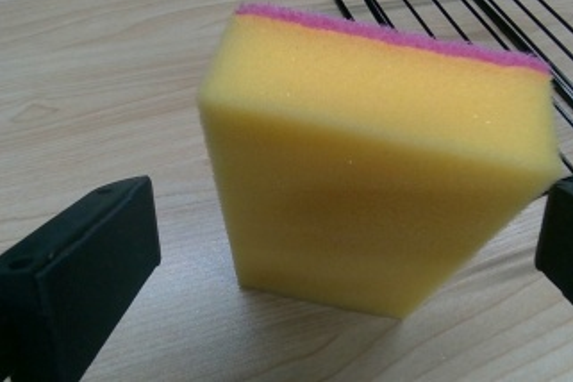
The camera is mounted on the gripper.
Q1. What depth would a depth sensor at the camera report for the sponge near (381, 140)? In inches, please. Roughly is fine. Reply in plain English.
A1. Around 3 inches.

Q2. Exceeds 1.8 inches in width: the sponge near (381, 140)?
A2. Yes.

